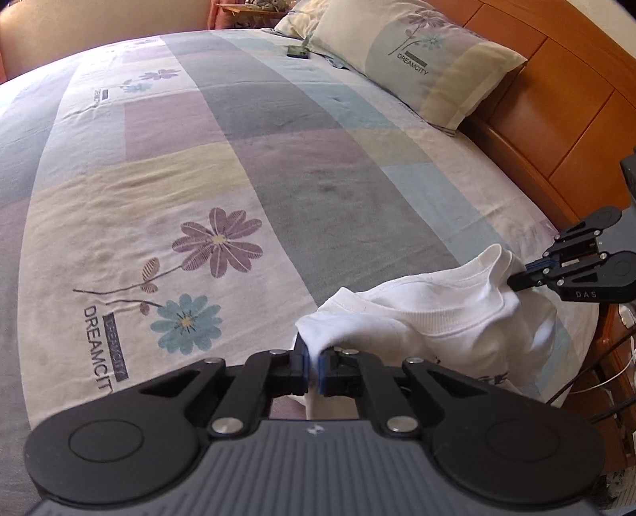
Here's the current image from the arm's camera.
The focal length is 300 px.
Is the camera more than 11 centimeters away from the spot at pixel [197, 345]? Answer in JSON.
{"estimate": true}

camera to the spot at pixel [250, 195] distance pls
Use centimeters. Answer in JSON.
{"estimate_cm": 39.0}

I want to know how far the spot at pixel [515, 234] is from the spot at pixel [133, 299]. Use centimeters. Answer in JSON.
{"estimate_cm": 66.9}

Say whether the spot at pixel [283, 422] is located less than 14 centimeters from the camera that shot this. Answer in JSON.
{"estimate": true}

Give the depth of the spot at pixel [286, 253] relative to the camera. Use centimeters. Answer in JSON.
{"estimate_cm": 34.9}

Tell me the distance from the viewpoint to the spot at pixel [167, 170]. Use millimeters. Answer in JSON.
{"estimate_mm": 380}

